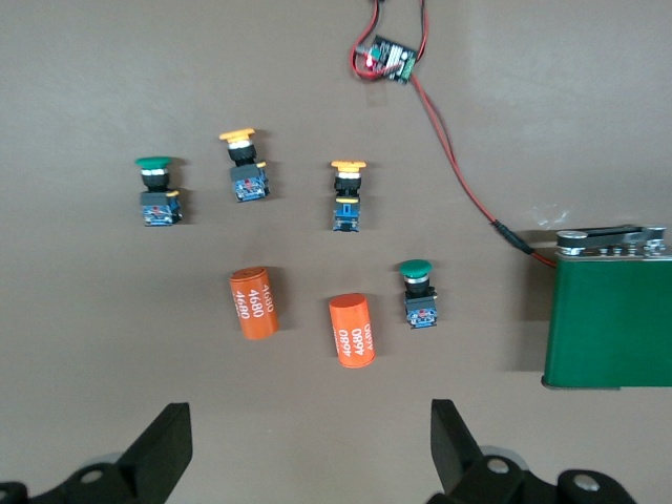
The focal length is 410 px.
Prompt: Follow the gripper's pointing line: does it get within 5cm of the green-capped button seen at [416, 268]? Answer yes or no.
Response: no

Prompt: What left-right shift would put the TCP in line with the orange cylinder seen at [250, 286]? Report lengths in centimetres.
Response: Something like 9.4cm to the left.

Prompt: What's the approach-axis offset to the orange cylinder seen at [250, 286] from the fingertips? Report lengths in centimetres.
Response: Close to 31.2cm.

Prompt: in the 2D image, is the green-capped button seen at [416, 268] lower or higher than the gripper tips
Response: The green-capped button seen at [416, 268] is higher in the 2D image.

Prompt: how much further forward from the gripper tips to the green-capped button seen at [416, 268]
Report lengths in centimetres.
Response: About 31.4cm.

